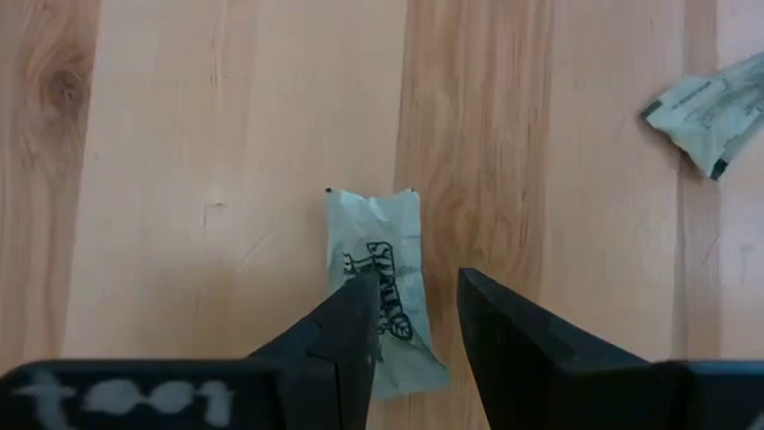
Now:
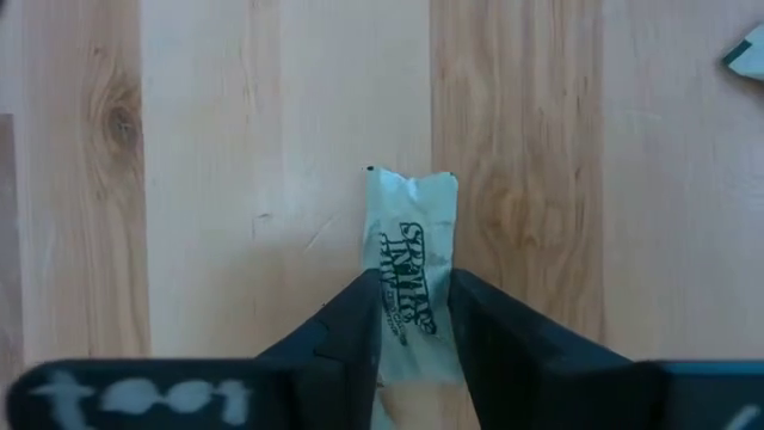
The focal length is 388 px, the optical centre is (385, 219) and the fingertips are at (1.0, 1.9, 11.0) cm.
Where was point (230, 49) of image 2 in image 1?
[201, 35]
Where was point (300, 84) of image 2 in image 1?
[269, 82]
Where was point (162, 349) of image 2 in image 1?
[76, 351]
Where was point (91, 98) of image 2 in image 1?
[32, 53]
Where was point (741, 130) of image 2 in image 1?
[652, 173]
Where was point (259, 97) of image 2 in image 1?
[226, 91]
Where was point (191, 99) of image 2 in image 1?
[150, 76]
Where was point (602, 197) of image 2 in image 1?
[542, 217]
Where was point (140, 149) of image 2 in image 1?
[83, 119]
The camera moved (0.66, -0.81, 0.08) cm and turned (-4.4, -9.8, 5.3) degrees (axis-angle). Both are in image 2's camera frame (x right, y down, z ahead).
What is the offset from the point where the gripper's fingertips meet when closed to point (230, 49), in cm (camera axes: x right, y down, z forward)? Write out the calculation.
Match in image 1: (201, 35)
Lens distortion: small
Without the rotation = (201, 35) rotated by (4.4, 9.8, -5.3) degrees = (255, 26)
Parallax in x = 255 − 230 = 25 px
Pixels from centre = 255 − 385 = -130 px
Depth = (focal length × move right − pixels from centre × move ahead) ÷ parallax = (388 × 0.66 − (-130) × 0.08) ÷ 25 = (256.08 − (-10.4)) ÷ 25 = 266.48 ÷ 25 = 10.7 cm
Right of the camera = (x − centre x) × depth ÷ focal length = (230 − 385) × 10.7 ÷ 388 = -4.3 cm
Down from the camera = (y − centre y) × depth ÷ focal length = (49 − 219) × 10.7 ÷ 388 = -4.7 cm
Offset = (right, down, depth) − fingertips = (-4.3, -4.7, 10.7) − (1.0, 1.9, 11.0) = (-5.3, -6.6, -0.3) cm
If I closed now, would that point be between the fingertips? no
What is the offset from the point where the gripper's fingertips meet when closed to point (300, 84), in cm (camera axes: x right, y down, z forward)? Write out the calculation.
Match in image 1: (269, 82)
Lens distortion: small
Without the rotation = (269, 82) rotated by (4.4, 9.8, -5.3) degrees = (323, 62)
Parallax in x = 323 − 300 = 23 px
Pixels from centre = 323 − 385 = -62 px
Depth = (focal length × move right − pixels from centre × move ahead) ÷ parallax = (388 × 0.66 − (-62) × 0.08) ÷ 23 = (256.08 − (-4.96)) ÷ 23 = 261.04 ÷ 23 = 11.3 cm
Right of the camera = (x − centre x) × depth ÷ focal length = (300 − 385) × 11.3 ÷ 388 = -2.5 cm
Down from the camera = (y − centre y) × depth ÷ focal length = (84 − 219) × 11.3 ÷ 388 = -3.9 cm
Offset = (right, down, depth) − fingertips = (-2.5, -3.9, 11.3) − (1.0, 1.9, 11.0) = (-3.5, -5.8, 0.3) cm
If I closed now, would that point be between the fingertips? no
